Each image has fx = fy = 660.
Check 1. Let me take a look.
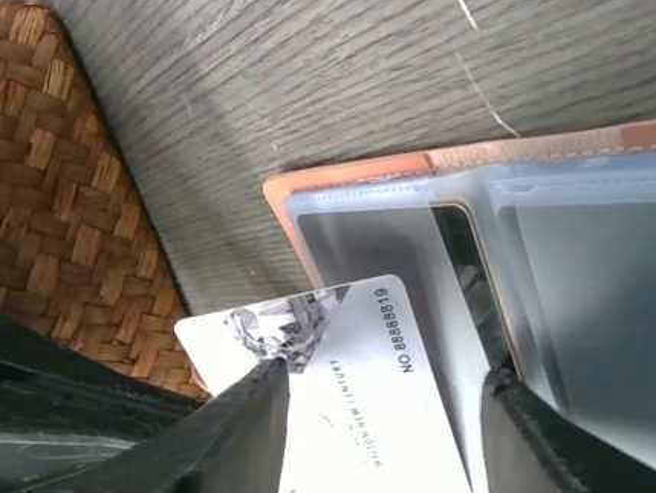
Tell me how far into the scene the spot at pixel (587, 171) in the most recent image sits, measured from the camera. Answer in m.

0.102 m

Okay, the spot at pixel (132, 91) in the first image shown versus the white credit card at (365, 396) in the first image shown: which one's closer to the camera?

the white credit card at (365, 396) in the first image shown

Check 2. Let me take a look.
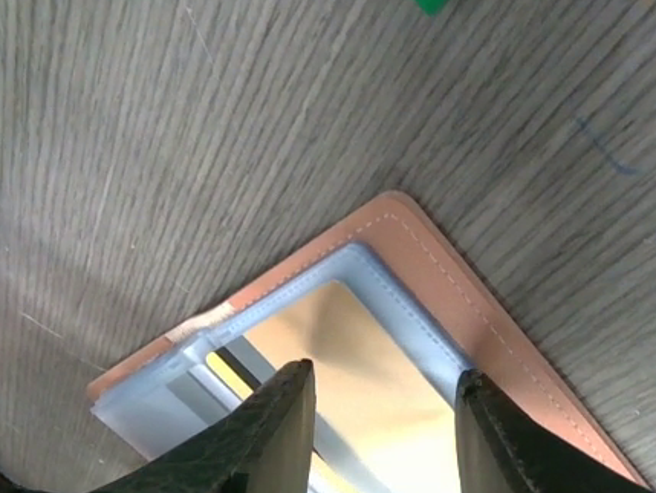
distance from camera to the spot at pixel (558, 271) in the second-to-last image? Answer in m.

0.114 m

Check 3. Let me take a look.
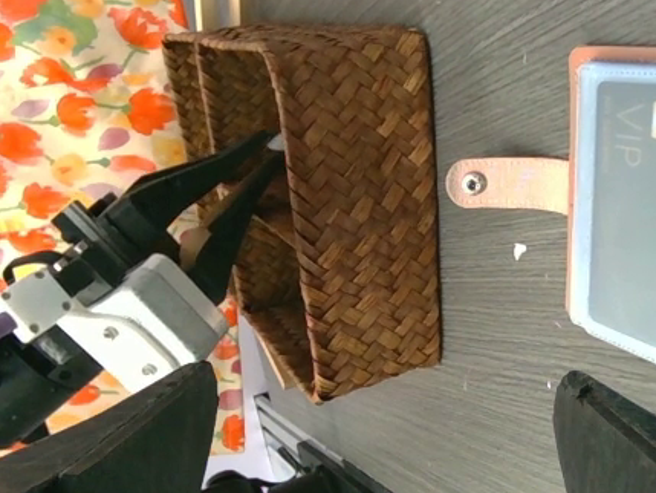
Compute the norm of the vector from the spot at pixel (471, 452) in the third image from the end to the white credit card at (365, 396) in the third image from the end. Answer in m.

0.033 m

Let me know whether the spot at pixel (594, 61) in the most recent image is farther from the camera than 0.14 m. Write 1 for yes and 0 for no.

1

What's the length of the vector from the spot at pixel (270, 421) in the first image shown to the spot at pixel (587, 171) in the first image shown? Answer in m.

0.072 m

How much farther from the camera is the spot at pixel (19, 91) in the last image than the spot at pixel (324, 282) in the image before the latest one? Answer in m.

0.433 m

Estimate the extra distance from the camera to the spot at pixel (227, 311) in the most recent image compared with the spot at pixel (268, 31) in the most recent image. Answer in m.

0.206 m

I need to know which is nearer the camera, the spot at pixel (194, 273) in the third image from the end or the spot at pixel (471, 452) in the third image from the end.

the spot at pixel (471, 452) in the third image from the end

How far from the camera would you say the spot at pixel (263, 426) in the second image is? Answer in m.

0.102 m

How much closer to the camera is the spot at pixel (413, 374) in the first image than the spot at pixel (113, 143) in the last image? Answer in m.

0.442 m

